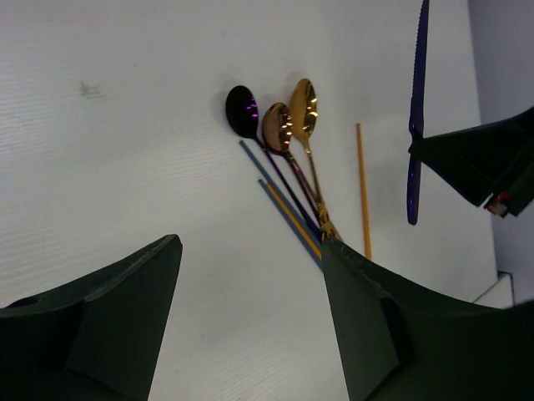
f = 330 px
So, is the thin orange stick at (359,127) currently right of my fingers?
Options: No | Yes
Yes
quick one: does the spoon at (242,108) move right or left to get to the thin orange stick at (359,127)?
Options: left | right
right
